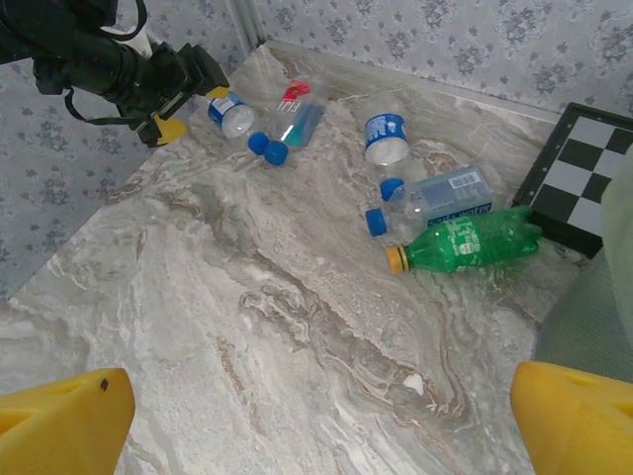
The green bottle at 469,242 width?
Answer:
The green bottle at 469,242: about 2.1 inches.
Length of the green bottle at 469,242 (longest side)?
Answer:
It's 6.2 inches long.
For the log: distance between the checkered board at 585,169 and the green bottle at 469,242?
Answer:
Roughly 7.0 inches in a straight line.
